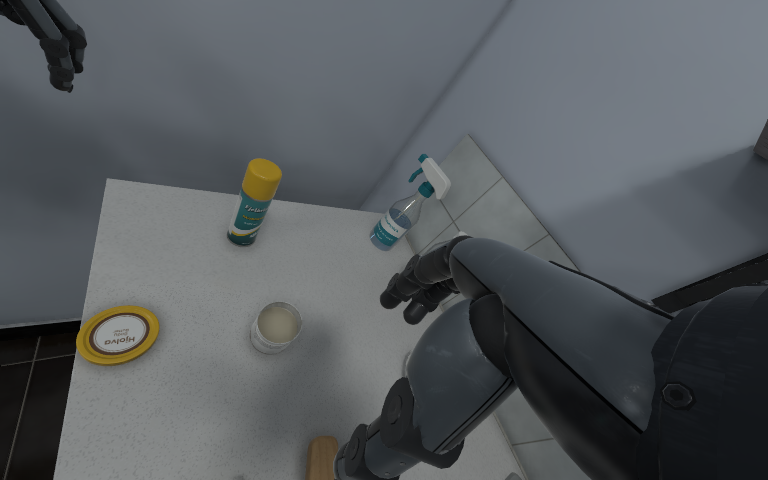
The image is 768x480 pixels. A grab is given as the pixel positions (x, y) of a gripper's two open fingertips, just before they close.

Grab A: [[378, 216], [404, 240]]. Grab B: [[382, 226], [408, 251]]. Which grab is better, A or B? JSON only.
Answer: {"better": "A", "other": "finger_hits_object"}

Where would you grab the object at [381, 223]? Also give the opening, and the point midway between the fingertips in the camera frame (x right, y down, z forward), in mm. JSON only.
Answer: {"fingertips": [[380, 214], [402, 241]], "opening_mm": 86, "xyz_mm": [18, -29, 652]}

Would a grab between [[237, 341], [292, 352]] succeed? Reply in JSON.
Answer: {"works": true}

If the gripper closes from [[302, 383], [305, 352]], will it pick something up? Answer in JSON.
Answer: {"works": false, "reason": "misses"}

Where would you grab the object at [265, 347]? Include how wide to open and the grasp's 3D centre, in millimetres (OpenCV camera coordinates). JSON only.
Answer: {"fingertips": [[238, 327], [284, 362]], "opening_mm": 81, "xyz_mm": [-173, 149, 382]}

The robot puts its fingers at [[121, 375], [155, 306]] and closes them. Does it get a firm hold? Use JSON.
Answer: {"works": true}

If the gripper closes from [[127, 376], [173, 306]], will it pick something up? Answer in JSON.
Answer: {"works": false, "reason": "slips"}

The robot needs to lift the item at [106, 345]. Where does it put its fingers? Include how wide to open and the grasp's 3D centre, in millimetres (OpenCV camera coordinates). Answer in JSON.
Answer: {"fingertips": [[63, 350], [169, 323]], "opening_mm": 90, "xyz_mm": [-312, 114, 321]}

